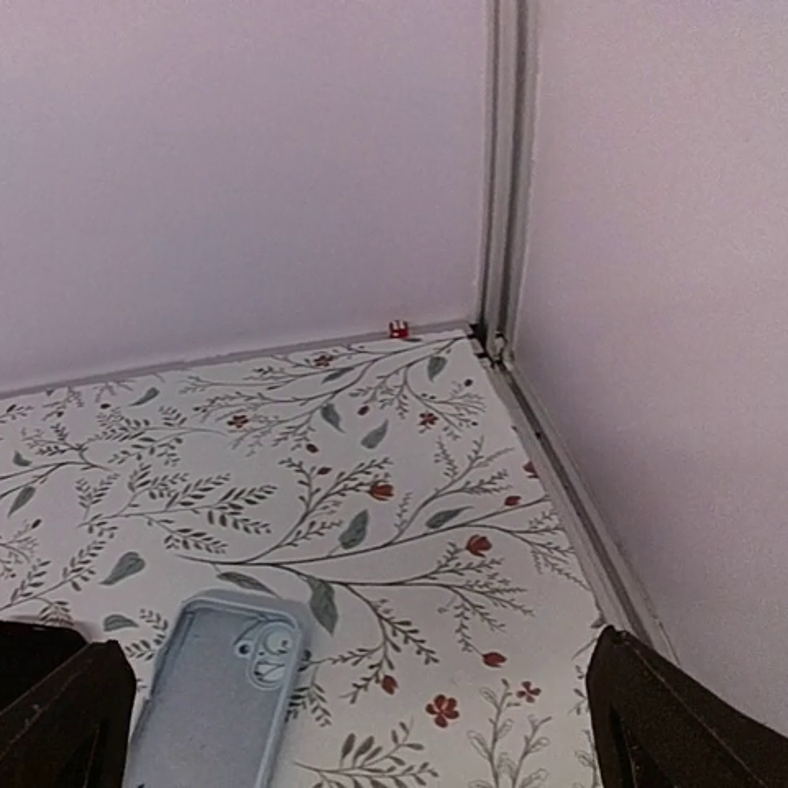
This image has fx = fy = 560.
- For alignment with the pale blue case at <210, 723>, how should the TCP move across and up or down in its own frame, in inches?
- 2.8 inches left / 6.7 inches down.
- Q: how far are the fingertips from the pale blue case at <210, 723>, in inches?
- Roughly 8.0 inches.
